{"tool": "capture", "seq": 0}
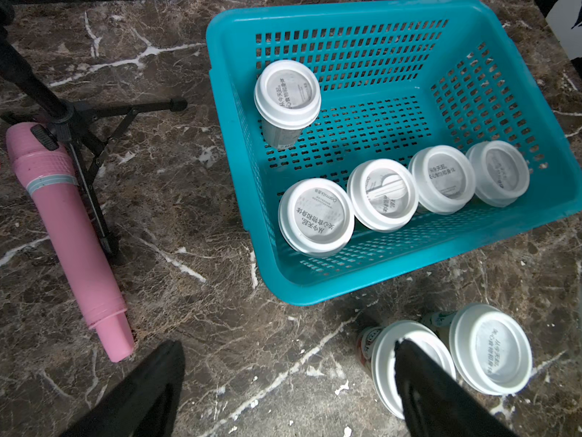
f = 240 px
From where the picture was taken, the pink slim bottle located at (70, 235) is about 226 millimetres away.
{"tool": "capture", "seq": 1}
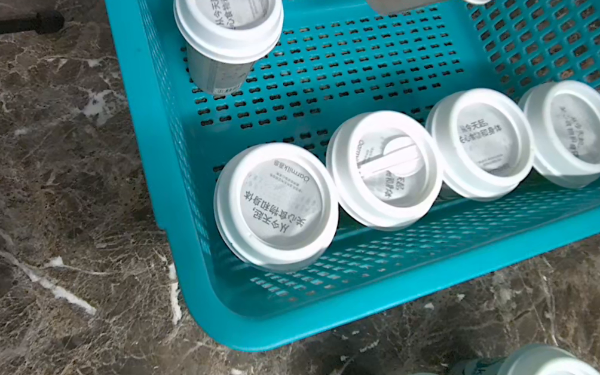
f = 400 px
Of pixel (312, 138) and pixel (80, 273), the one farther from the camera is pixel (312, 138).
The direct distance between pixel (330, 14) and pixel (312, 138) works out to 116 millimetres.
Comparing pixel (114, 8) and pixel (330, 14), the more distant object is pixel (330, 14).
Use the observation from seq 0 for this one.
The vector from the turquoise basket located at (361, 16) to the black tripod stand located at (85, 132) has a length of 302 millimetres.
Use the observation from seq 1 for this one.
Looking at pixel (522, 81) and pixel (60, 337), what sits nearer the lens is pixel (60, 337).
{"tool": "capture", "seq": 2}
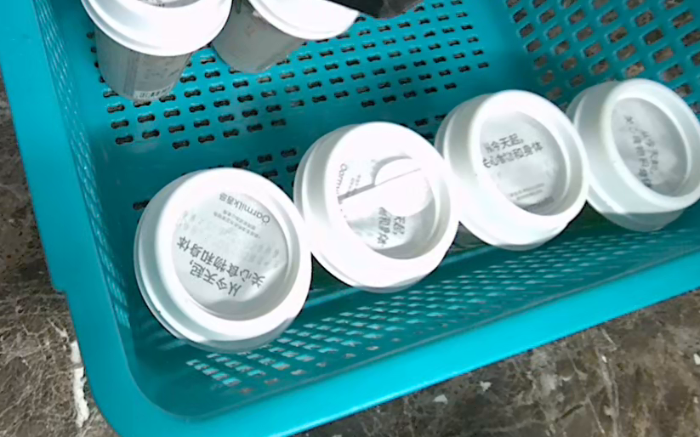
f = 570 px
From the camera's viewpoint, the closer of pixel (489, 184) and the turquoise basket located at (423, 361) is the turquoise basket located at (423, 361).
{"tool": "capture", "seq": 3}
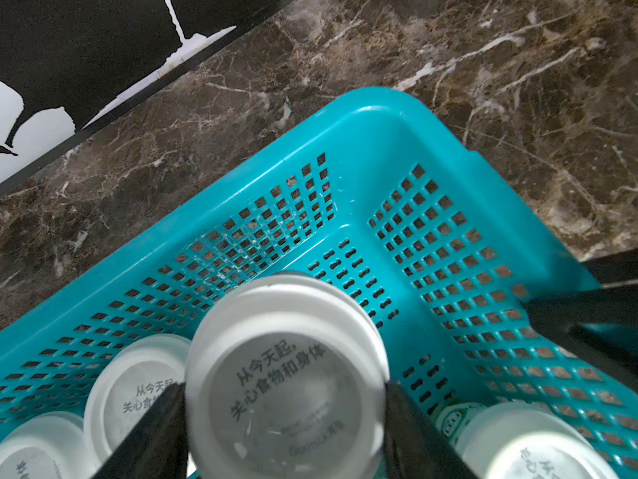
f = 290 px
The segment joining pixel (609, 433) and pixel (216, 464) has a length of 177 millimetres.
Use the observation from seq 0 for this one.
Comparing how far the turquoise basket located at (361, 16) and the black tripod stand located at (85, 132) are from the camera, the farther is the turquoise basket.
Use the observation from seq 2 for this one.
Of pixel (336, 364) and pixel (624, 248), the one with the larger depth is pixel (624, 248).
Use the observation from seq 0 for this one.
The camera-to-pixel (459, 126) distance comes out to 344 millimetres.
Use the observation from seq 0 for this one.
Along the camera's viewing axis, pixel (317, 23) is 256 millimetres out.
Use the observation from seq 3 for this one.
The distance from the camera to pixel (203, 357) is 80 millimetres.
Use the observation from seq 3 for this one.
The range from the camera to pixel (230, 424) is 82 millimetres.
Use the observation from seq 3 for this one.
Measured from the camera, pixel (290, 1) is 298 millimetres away.
